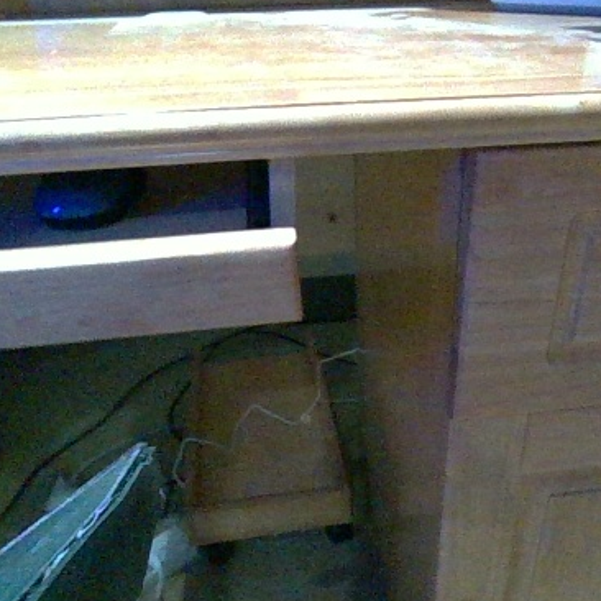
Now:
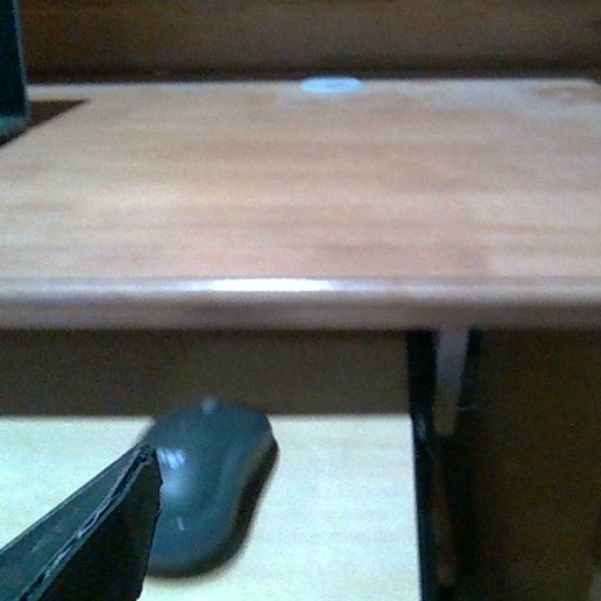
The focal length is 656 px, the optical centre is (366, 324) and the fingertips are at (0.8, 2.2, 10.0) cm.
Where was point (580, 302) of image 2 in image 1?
[380, 118]
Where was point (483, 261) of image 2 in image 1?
[296, 96]
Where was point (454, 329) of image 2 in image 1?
[278, 159]
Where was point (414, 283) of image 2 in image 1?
[230, 110]
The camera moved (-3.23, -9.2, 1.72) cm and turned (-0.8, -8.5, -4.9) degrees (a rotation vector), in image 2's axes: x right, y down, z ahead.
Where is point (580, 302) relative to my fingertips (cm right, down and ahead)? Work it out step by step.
Same point in image 1: (380, 118)
Lens distortion: small
Corrected for the turn = (380, 118) rotated by (0.8, 8.5, 4.9) degrees = (497, 111)
Parallax in y = 111 - 302 = -191 px
Pixels from centre = 111 - 324 = -213 px
Depth = (focal length * move down - pixels from centre * move ahead) / parallax = (656 * (-9.2) - (-213) * 1.72) / (-191) = (-6035.2 - (-366.36)) / (-191) = -5668.84 / (-191) = 29.7 cm
Right of the camera = (x - centre x) * depth / focal length = (580 - 366) * 29.7 / 656 = 9.7 cm
Down from the camera = (y - centre y) * depth / focal length = (302 - 324) * 29.7 / 656 = -1.0 cm
Offset = (right, down, depth) - fingertips = (9.7, -1.0, 29.7) - (0.8, 2.2, 10.0) = (8.9, -3.2, 19.7) cm
Between the fingers? no
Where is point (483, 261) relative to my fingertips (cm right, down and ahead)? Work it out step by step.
Same point in image 1: (296, 96)
Lens distortion: small
Corrected for the turn = (296, 96) rotated by (0.8, 8.5, 4.9) degrees = (414, 85)
Parallax in y = 85 - 261 = -176 px
Pixels from centre = 85 - 324 = -239 px
Depth = (focal length * move down - pixels from centre * move ahead) / parallax = (656 * (-9.2) - (-239) * 1.72) / (-176) = (-6035.2 - (-411.08)) / (-176) = -5624.12 / (-176) = 32.0 cm
Right of the camera = (x - centre x) * depth / focal length = (483 - 366) * 32.0 / 656 = 5.7 cm
Down from the camera = (y - centre y) * depth / focal length = (261 - 324) * 32.0 / 656 = -3.1 cm
Offset = (right, down, depth) - fingertips = (5.7, -3.1, 32.0) - (0.8, 2.2, 10.0) = (4.9, -5.3, 22.0) cm
Between the fingers? no
